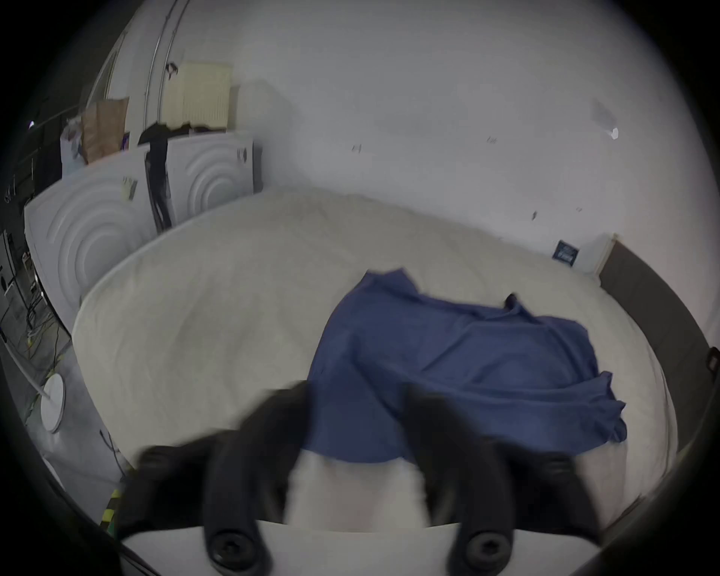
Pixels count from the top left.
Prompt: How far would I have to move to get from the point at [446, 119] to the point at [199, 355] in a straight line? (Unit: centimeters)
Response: They're about 117.9 cm apart.

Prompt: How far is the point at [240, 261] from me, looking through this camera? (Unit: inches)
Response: 16.3 in.

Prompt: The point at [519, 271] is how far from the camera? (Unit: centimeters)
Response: I'd say 58.6 cm.

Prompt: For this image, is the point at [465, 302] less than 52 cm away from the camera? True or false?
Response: true

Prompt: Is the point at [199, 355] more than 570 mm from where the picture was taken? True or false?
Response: false

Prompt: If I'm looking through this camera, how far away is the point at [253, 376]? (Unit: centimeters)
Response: 23.0 cm.

